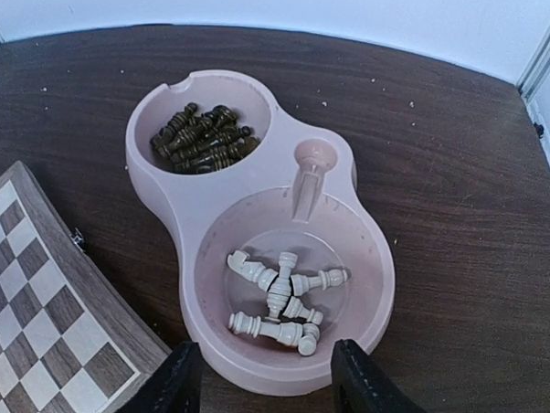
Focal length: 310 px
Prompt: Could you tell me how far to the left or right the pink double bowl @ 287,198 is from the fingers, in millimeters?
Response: 16 millimeters to the right.

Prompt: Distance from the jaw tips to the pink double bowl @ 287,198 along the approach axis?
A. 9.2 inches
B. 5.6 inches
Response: B. 5.6 inches

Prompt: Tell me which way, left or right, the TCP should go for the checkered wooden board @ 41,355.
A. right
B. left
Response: B. left

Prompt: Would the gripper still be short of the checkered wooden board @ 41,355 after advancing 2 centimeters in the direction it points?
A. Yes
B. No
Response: A. Yes

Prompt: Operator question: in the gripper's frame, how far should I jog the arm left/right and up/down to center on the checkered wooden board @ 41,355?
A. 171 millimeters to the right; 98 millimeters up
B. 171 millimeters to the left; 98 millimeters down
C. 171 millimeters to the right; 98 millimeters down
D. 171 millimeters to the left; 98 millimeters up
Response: B. 171 millimeters to the left; 98 millimeters down

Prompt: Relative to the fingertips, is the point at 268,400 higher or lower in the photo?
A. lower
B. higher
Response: A. lower

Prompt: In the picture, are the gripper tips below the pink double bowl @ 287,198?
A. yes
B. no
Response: A. yes

